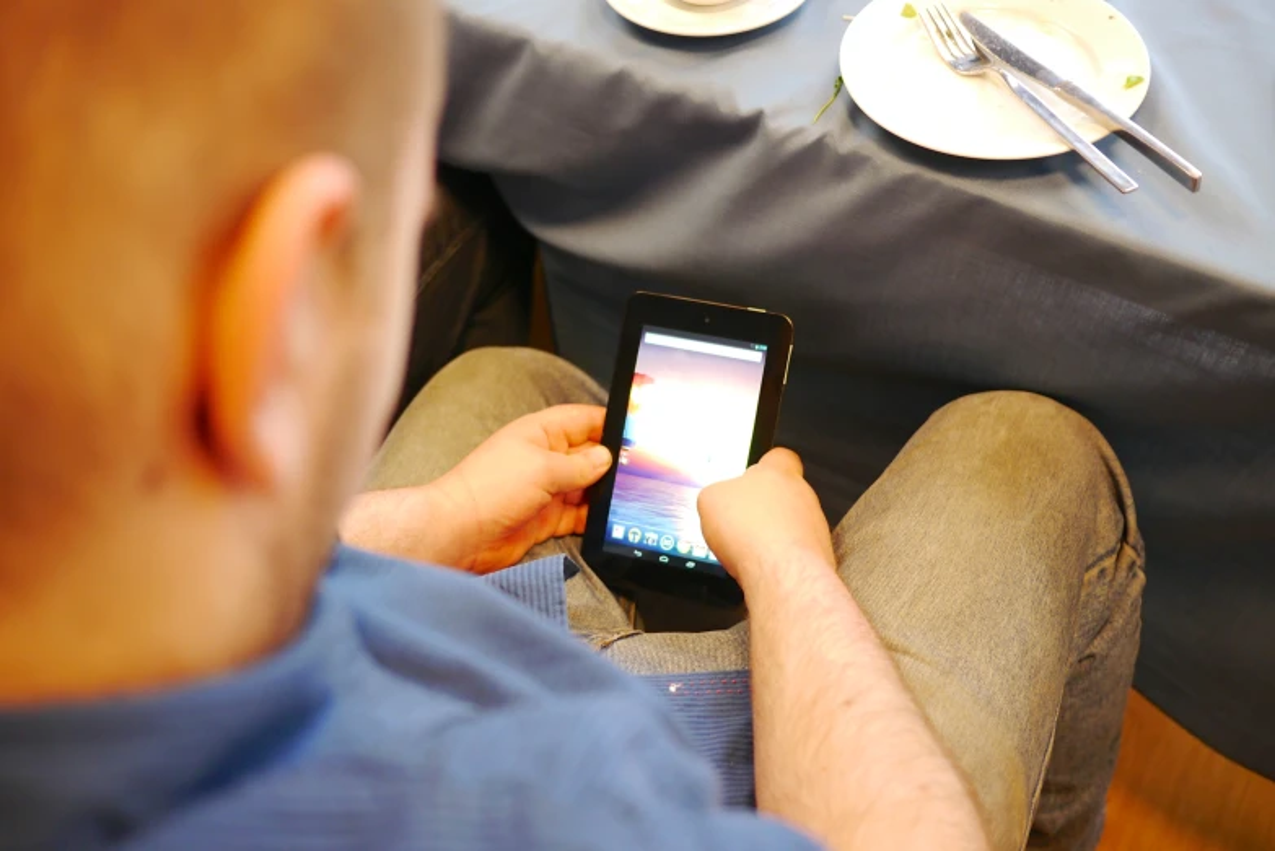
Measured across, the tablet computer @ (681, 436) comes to 11 cm.
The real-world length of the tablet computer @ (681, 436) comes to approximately 20 cm.
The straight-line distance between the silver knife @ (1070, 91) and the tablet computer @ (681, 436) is 34 cm.
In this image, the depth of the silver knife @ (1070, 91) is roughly 83 cm.
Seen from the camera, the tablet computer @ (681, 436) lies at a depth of 98 cm.
